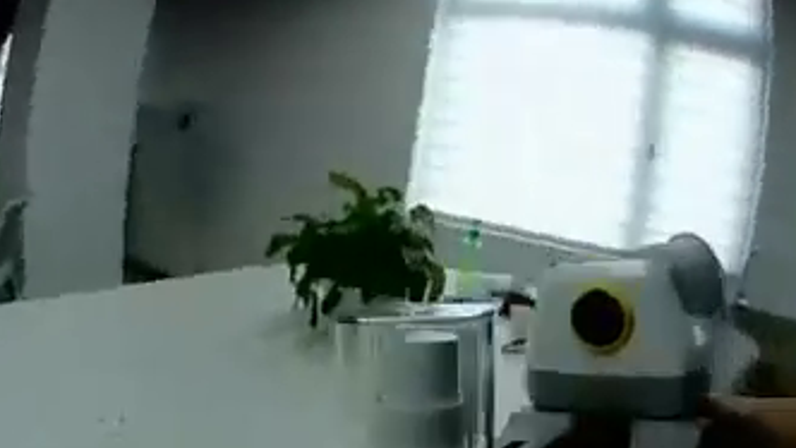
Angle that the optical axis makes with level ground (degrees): 7 degrees
